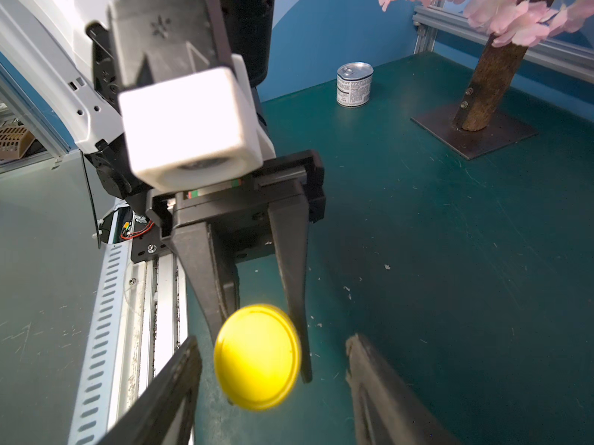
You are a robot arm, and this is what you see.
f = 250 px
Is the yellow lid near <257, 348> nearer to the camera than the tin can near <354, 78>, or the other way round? the yellow lid
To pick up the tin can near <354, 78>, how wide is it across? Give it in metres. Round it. 0.07 metres
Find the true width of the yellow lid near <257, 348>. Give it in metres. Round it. 0.03 metres
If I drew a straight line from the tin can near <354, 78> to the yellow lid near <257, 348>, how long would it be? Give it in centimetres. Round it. 57 centimetres
